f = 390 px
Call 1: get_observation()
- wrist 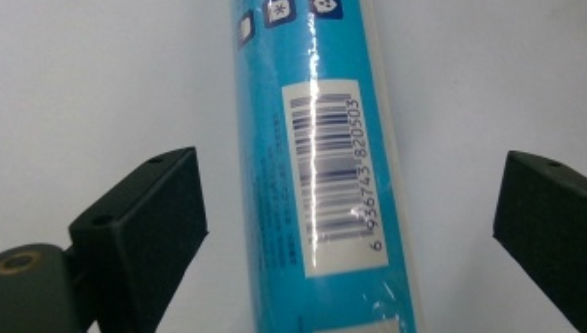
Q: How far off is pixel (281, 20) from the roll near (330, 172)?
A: 0.057 meters.
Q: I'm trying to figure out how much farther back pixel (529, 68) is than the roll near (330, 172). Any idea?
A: 0.061 meters.
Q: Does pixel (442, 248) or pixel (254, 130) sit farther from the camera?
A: Pixel (442, 248).
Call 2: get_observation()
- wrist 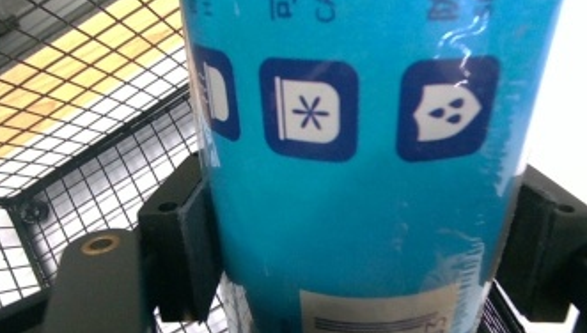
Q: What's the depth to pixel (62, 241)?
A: 0.234 meters.
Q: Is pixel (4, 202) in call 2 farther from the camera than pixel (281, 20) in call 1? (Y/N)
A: Y.
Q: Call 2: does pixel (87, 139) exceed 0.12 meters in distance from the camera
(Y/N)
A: Y.
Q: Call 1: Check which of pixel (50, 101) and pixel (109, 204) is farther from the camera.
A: Pixel (50, 101).
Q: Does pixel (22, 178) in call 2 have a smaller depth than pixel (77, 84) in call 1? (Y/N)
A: N.
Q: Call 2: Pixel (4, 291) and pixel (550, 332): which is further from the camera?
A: Pixel (4, 291).
